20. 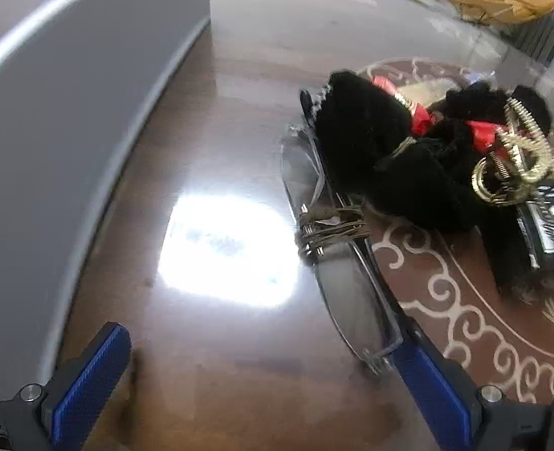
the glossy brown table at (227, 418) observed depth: 10.1 cm.
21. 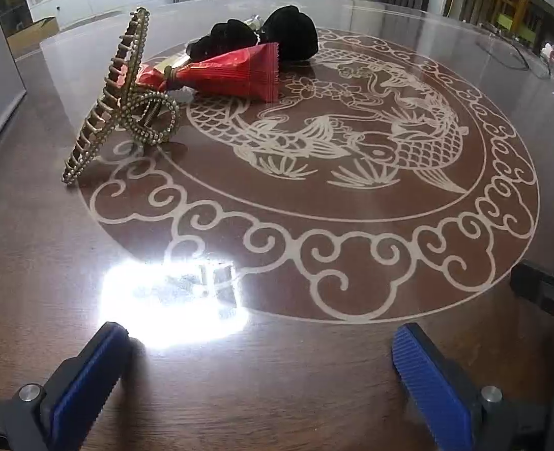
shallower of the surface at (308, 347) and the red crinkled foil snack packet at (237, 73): The surface at (308, 347).
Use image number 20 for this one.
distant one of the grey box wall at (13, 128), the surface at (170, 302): The surface at (170, 302).
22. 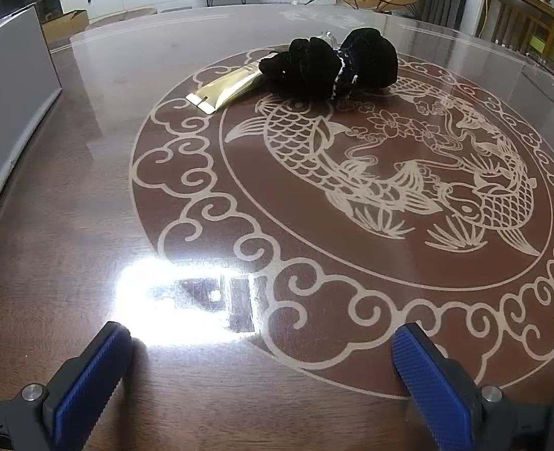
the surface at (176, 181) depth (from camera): 15.4 cm.
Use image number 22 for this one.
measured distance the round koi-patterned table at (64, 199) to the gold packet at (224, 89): 12.5 cm.
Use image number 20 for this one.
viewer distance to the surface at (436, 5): 143.7 cm.
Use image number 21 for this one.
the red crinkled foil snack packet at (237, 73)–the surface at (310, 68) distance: 7.6 cm.
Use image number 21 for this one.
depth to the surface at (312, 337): 10.8 cm.
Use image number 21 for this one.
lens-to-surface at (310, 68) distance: 22.8 cm.
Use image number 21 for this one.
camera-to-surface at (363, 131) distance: 17.8 cm.
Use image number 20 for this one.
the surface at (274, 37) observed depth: 23.3 cm.
